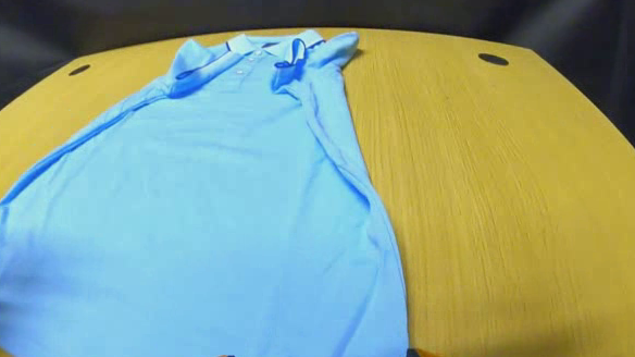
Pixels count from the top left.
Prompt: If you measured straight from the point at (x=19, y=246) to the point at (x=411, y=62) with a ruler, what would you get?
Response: Straight line: 57.5 cm.

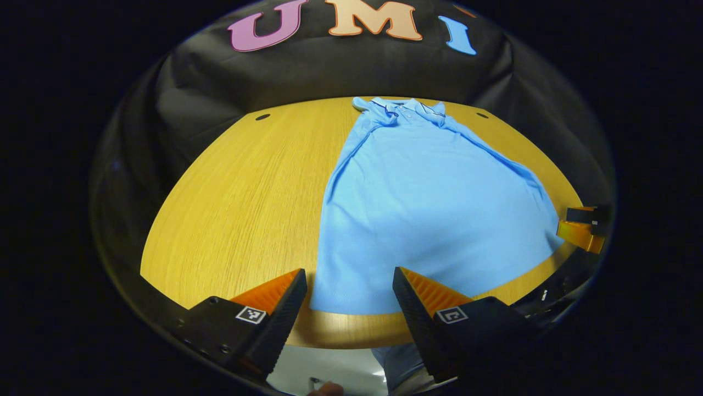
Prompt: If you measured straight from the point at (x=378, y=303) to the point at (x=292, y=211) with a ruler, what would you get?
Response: Straight line: 14.7 cm.

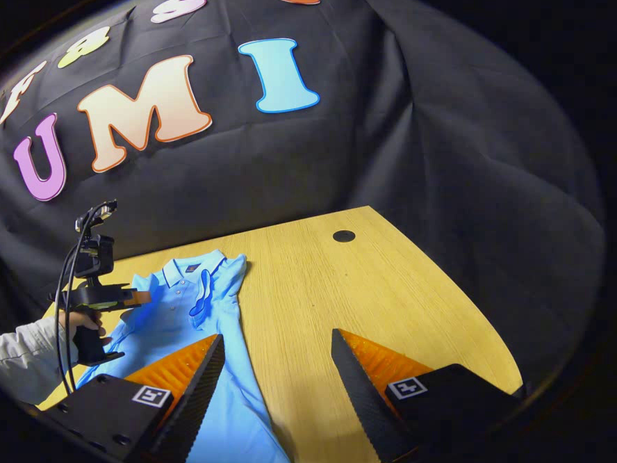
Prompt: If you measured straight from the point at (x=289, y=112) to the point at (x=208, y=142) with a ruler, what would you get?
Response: Straight line: 21.8 cm.

